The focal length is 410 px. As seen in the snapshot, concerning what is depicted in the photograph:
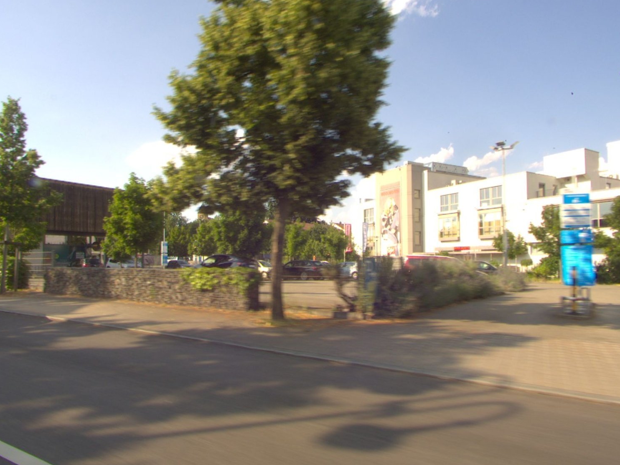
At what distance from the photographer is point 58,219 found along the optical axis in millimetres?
44713

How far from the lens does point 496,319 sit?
932 centimetres

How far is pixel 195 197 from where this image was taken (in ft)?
28.4

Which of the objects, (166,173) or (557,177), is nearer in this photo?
(166,173)

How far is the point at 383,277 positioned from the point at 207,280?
164 inches

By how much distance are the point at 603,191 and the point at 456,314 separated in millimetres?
43985

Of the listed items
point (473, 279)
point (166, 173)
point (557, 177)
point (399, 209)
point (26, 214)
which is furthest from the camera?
point (399, 209)

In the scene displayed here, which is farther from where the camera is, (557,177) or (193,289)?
(557,177)

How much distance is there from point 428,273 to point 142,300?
775cm

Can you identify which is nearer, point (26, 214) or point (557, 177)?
point (26, 214)

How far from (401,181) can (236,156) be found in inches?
2388

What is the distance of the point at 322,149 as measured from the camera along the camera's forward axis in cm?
765

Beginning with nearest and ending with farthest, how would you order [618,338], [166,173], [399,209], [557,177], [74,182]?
[618,338] < [166,173] < [74,182] < [557,177] < [399,209]

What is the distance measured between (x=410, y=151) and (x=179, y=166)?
5.29 metres

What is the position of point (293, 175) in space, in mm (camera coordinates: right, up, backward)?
(-286, 953, -7192)

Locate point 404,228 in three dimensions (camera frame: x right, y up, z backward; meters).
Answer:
(14.67, 0.62, -64.85)

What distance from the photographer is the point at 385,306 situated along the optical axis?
900 cm

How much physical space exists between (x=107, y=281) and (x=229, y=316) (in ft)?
16.4

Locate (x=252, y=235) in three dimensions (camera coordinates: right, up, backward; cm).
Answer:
(-399, -22, -2793)

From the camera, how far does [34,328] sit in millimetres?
7367

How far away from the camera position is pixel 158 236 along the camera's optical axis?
73.0 feet

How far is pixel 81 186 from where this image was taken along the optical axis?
4703 centimetres

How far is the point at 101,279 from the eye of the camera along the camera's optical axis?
11505 millimetres
